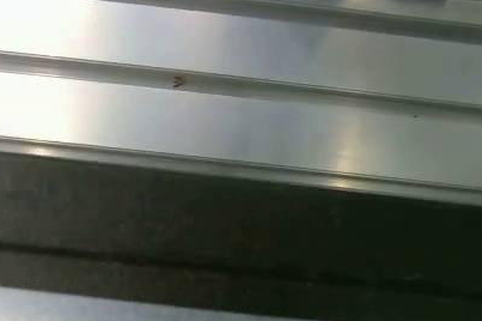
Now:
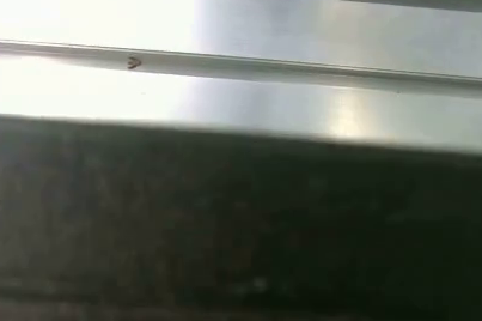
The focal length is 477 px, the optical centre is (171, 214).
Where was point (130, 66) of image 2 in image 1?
[175, 85]
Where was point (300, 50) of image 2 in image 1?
[334, 76]
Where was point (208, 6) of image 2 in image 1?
[253, 34]
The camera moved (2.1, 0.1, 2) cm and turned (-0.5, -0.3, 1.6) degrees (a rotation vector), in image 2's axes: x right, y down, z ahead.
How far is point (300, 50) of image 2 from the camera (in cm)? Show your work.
Match in image 1: (334, 76)
Lens distortion: small
With the camera's turn undone = (334, 76) rotated by (0.5, 0.3, -1.6) degrees = (333, 67)
Parallax in x = 333 - 300 = 33 px
Pixels from centre = 333 - 171 = 162 px
Depth = (focal length × move right - pixels from centre × move ahead) / parallax = (477 × 2.1 - 162 × 2) / 33 = (1001.7 - 324) / 33 = 677.7 / 33 = 20.5 cm
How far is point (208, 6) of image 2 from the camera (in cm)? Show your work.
Match in image 1: (253, 34)
Lens distortion: small
With the camera's turn undone = (253, 34) rotated by (0.5, 0.3, -1.6) degrees = (251, 27)
Parallax in x = 251 - 208 = 43 px
Pixels from centre = 251 - 171 = 80 px
Depth = (focal length × move right - pixels from centre × move ahead) / parallax = (477 × 2.1 - 80 × 2) / 43 = (1001.7 - 160) / 43 = 841.7 / 43 = 19.6 cm
